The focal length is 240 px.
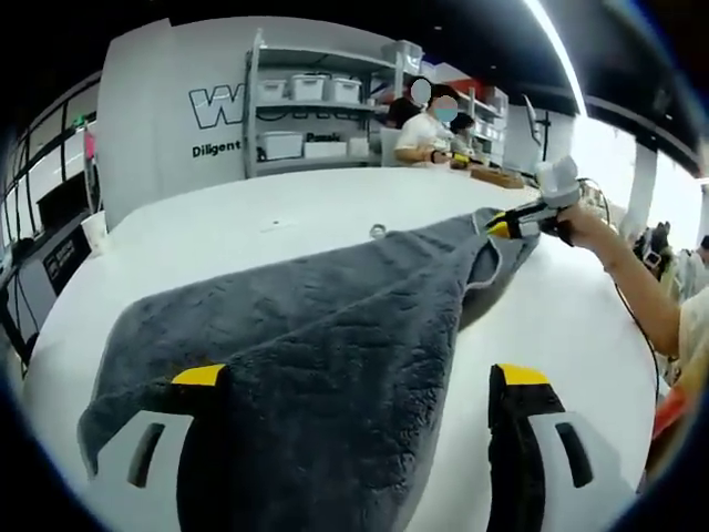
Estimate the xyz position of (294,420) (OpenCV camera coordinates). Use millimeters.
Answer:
(-35, 82, 102)

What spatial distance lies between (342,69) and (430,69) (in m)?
1.179

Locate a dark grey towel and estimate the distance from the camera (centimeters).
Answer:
(332, 323), 15.1 centimeters

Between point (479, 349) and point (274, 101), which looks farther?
point (274, 101)

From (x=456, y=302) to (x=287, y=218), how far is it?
1.088 ft

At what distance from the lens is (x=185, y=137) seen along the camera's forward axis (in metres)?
1.597

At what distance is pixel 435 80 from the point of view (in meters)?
2.309

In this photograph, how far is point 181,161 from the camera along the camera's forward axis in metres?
1.672

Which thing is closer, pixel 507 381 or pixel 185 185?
pixel 507 381

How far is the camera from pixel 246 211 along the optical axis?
17.25 inches

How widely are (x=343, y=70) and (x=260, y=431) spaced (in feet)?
10.266

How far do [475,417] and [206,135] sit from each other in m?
2.703

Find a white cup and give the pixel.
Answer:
(94, 231)

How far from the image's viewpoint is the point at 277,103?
1543mm

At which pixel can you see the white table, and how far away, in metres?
[222, 233], 0.341 metres

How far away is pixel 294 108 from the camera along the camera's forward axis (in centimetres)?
196.5

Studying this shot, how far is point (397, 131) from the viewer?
1.539 metres

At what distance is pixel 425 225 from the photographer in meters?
0.397

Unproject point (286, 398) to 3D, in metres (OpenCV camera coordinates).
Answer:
(-0.041, 0.073, 0.111)

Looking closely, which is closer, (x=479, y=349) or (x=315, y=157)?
(x=479, y=349)
